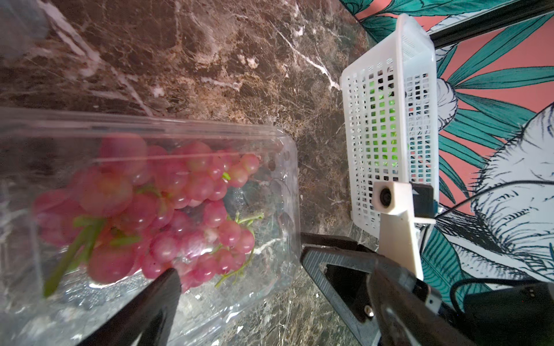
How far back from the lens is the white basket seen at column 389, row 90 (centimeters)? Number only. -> 27.2
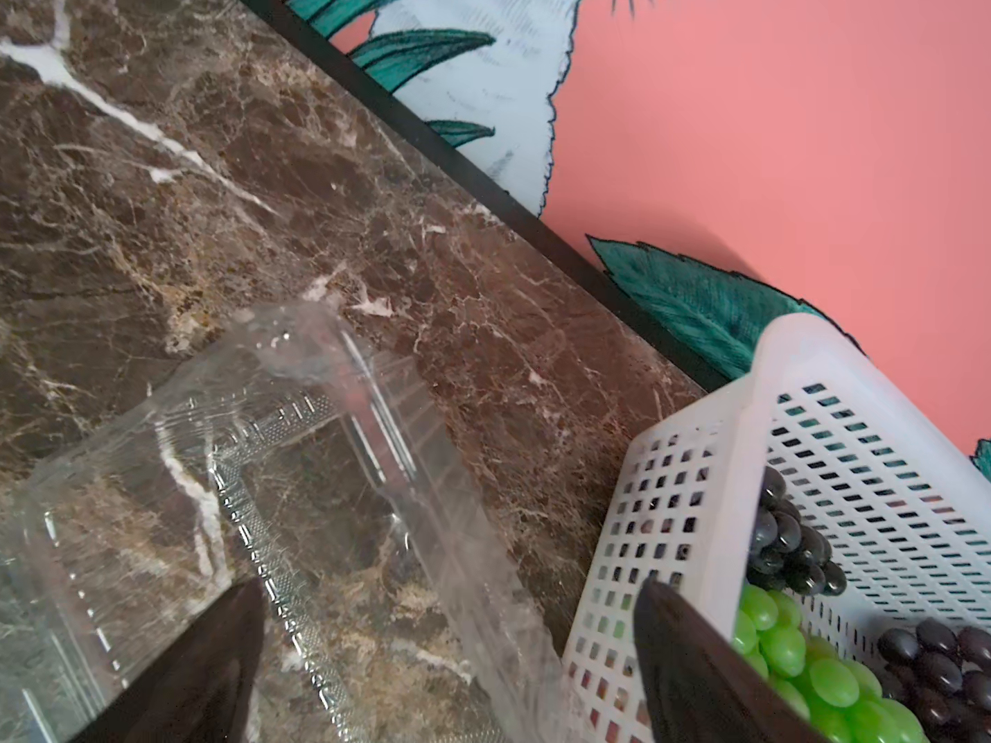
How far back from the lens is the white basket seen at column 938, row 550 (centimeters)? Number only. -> 24.0
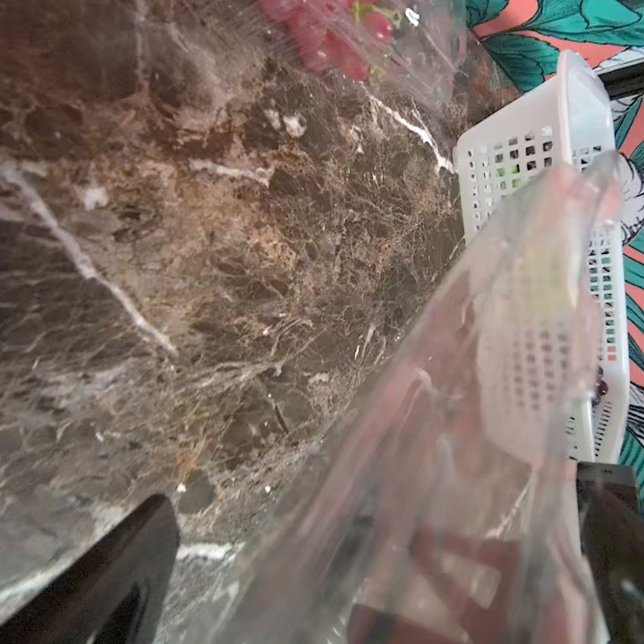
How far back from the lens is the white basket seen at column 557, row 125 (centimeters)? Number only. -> 29.9
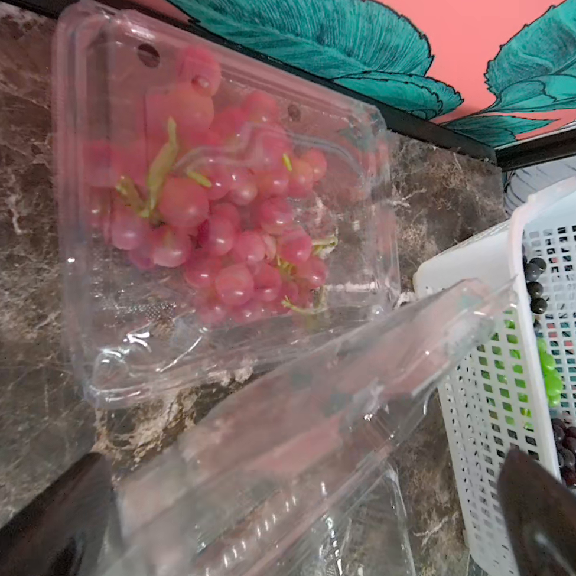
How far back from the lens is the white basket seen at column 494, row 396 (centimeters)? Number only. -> 31.1
